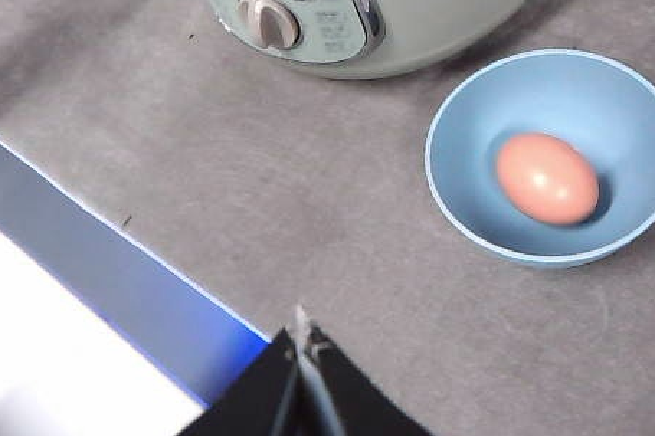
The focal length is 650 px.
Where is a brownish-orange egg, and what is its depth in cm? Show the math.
Pixel: (547, 179)
Opposite edges: (507, 139), (586, 218)
Apparent size = √((586 - 507)² + (218 - 139)²) = 112 px
True size ≈ 5.8 cm
Depth = focal length × true size / apparent size = 650 × 5.8 / 112 = 33.7 cm
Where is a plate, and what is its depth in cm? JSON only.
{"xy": [464, 148], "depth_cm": 36.8}
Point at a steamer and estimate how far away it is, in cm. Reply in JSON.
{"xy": [406, 3], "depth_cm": 35.2}
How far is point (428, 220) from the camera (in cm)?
38.8
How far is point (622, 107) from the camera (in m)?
0.342
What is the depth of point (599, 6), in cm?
41.2
